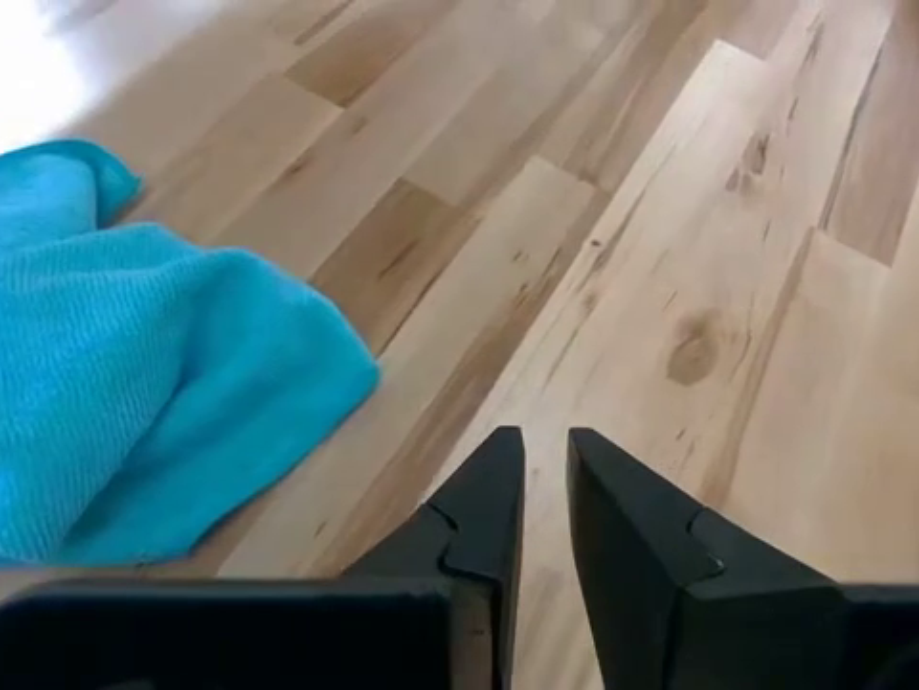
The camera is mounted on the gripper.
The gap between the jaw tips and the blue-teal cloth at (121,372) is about 14.0 cm.
